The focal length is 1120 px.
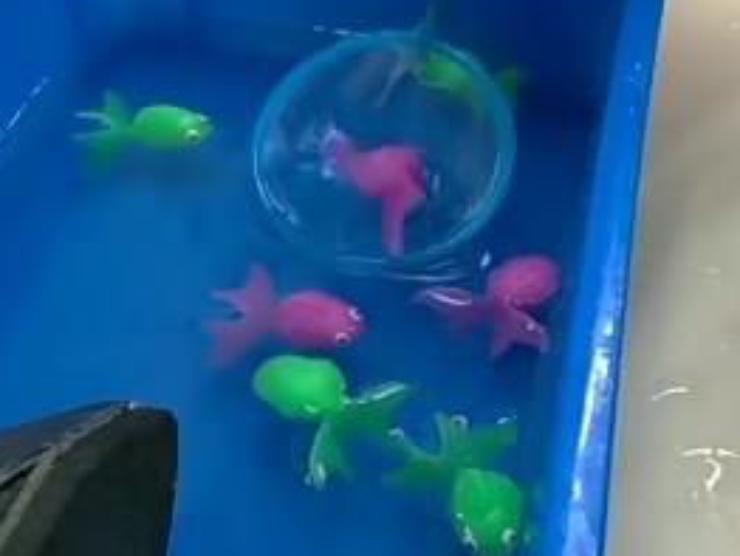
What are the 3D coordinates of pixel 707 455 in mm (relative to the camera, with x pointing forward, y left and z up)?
(272, -85, -45)

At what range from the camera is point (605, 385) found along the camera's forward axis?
0.646 ft

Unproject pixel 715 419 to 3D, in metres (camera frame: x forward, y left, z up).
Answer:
(0.282, -0.090, -0.037)

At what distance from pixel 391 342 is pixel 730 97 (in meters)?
0.198

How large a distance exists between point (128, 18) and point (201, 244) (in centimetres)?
9.9

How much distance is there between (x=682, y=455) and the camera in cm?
27.2

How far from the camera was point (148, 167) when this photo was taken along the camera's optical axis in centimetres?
35.0

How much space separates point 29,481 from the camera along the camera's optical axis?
74mm

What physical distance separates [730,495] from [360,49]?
170 mm

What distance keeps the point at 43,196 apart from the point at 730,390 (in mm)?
200

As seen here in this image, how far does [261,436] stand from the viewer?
258mm

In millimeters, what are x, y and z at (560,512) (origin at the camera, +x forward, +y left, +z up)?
(178, -31, -38)

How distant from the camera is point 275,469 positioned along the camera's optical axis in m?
0.251

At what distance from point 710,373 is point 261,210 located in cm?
13.5

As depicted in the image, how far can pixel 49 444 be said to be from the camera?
7.9cm

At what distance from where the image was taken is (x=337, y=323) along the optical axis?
0.280 m

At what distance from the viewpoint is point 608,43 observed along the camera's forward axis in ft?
1.114

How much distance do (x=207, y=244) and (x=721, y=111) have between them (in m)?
0.198
